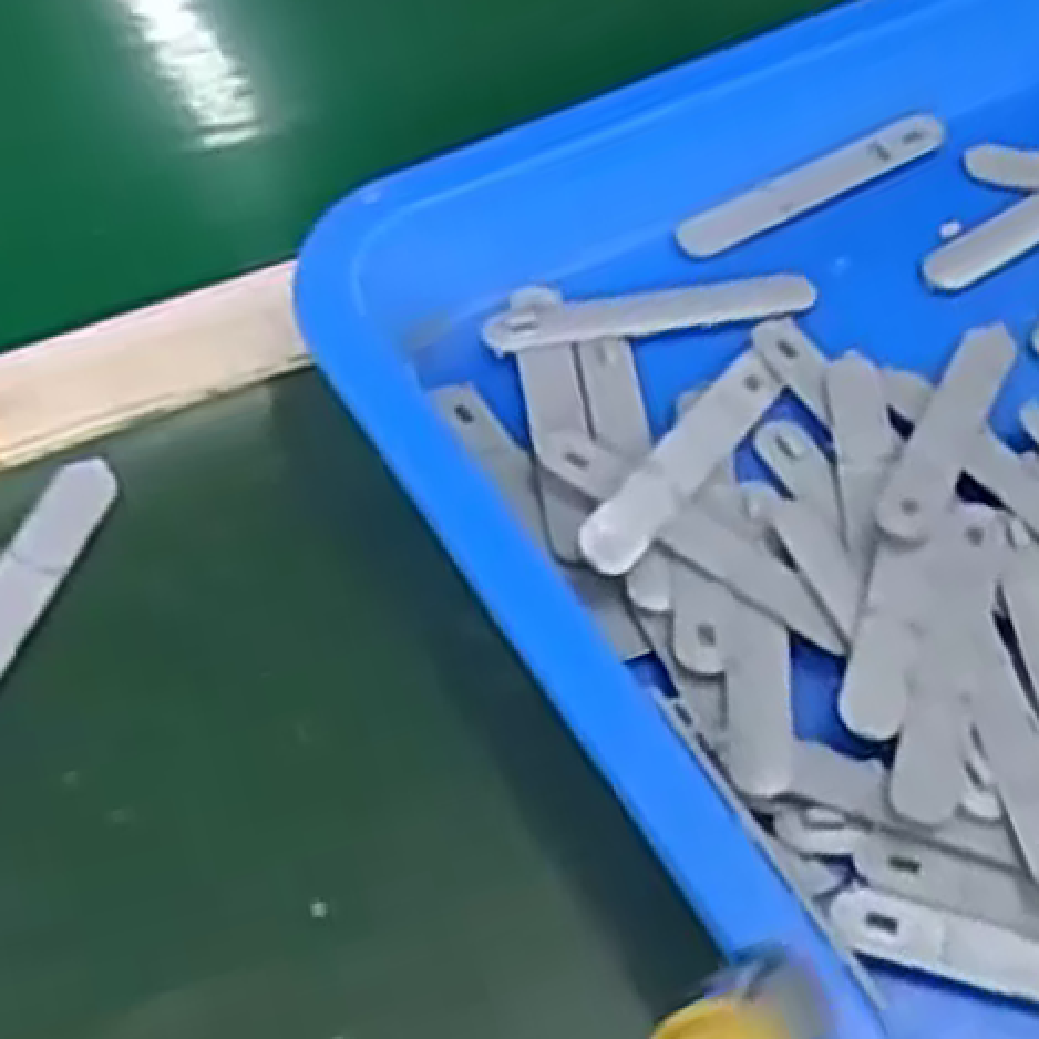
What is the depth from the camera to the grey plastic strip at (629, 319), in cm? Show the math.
Opposite edges: (481, 334), (815, 290)
Real size across the view: about 9.3 cm
Size in pixels = sqrt((815 - 481)^2 + (334 - 290)^2) = 337 px
Focal length: about 1690 px
Depth = focal length * real size / size in pixels = 1690 * 9.3 / 337 = 46.6 cm
